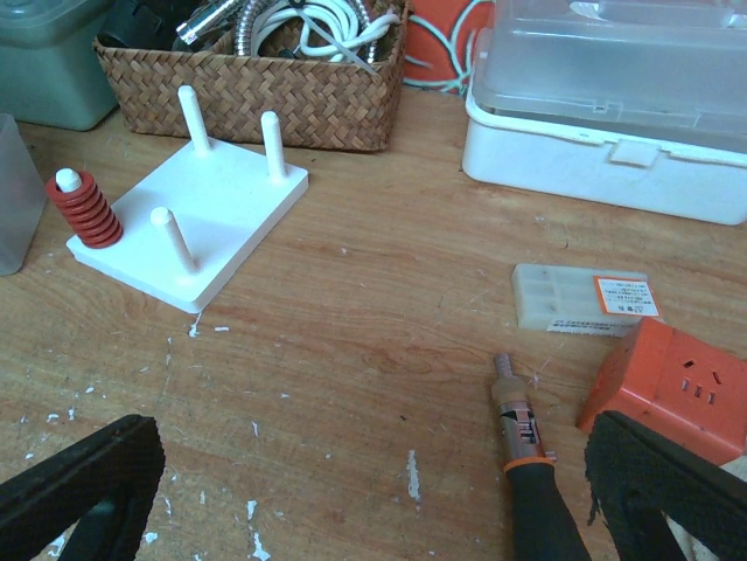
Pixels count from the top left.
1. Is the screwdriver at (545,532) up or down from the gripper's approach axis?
Down.
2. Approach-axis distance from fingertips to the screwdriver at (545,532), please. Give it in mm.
69 mm.
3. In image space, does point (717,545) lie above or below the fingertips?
Below.
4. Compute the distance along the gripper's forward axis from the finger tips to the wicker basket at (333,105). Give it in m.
0.343 m.
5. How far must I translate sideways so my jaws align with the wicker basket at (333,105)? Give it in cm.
Left 3.9 cm.
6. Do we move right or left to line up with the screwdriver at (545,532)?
Right.
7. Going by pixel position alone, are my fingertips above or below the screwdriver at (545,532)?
Above.
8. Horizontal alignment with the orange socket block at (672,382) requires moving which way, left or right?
Right.
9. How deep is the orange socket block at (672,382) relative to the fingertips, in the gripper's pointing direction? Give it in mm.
116 mm.
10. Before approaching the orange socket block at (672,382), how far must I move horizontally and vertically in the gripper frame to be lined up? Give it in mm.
Right 155 mm, then down 81 mm.
